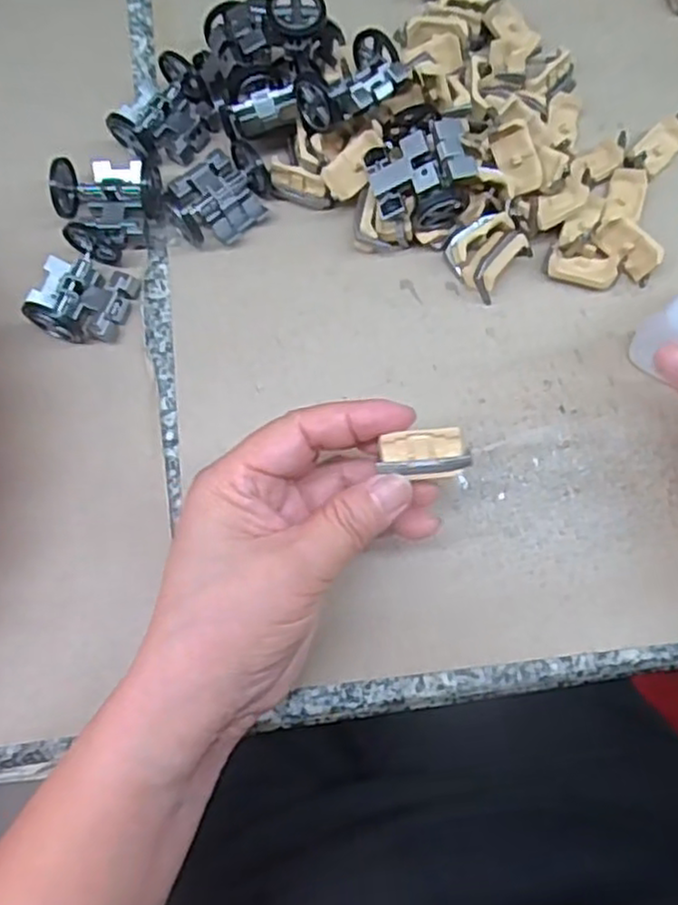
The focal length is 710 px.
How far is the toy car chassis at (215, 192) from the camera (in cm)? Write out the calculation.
Edge pixels: (173, 227), (246, 175)
Physical size ≈ 4.3 cm
Apparent size = √((246 - 173)² + (227 - 175)²) = 90 px
Distance from the camera = focal length × physical size / apparent size = 710 × 4.3 / 90 = 33.9 cm
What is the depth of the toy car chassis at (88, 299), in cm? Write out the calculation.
Edge pixels: (30, 291), (118, 335)
Physical size ≈ 4.6 cm
Apparent size = √((118 - 30)² + (335 - 291)²) = 98 px
Distance from the camera = focal length × physical size / apparent size = 710 × 4.6 / 98 = 33.3 cm
